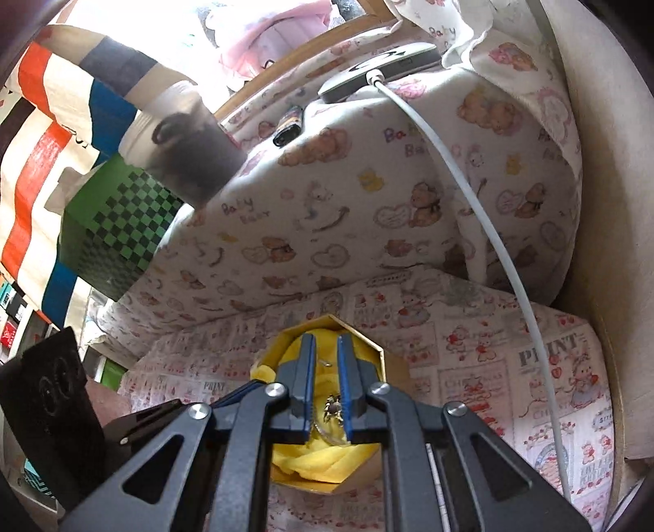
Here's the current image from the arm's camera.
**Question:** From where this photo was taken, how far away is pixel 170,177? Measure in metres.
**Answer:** 0.180 m

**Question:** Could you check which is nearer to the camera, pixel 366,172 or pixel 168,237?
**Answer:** pixel 366,172

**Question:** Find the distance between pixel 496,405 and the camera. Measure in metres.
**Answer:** 0.122 m

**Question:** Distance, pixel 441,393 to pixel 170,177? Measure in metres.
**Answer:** 0.278 m

